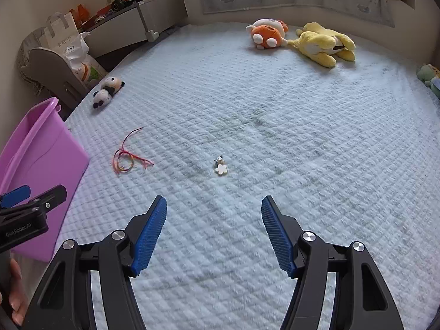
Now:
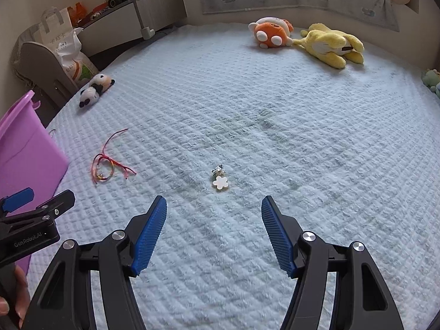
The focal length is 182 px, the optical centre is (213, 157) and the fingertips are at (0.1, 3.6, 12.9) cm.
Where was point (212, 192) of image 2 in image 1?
[215, 176]
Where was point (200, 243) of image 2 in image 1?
[206, 215]
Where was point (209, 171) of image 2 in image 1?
[212, 160]
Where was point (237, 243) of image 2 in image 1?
[233, 214]
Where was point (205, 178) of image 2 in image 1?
[209, 165]
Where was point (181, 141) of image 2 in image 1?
[189, 137]
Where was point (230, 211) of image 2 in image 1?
[228, 190]
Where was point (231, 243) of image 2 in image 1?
[229, 213]
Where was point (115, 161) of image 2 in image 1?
[134, 155]
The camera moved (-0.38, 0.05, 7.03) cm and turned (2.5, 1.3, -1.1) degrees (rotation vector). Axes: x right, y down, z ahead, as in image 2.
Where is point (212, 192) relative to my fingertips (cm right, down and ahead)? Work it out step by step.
In image 1: (215, 176)
Lens distortion: small
Corrected for the turn = (215, 176) rotated by (-2.5, -1.3, 1.1) degrees = (210, 184)
Shift in y = 184 - 192 = -8 px, too small to triangulate
Depth ~ 22.6 cm
Right of the camera = (x - centre x) * depth / focal length = (212 - 213) * 22.6 / 182 = -0.1 cm
Down from the camera = (y - centre y) * depth / focal length = (192 - 157) * 22.6 / 182 = 4.3 cm
From the fingertips = (right, down, depth) - fingertips = (-0.1, 4.3, 22.6) - (0.1, 3.6, 12.9) = (-0.2, 0.7, 9.7) cm
Would the fingertips close on that exact spot? no
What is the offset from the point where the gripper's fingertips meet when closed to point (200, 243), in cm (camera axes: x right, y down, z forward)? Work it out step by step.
In image 1: (206, 215)
Lens distortion: too large to triangulate
Depth ~ 18.8 cm
Right of the camera ~ -1.5 cm
Down from the camera ~ 9.6 cm
From the fingertips = (right, down, depth) - fingertips = (-1.5, 9.6, 18.8) - (0.1, 3.6, 12.9) = (-1.6, 6.0, 5.9) cm
Would the fingertips close on that exact spot? no
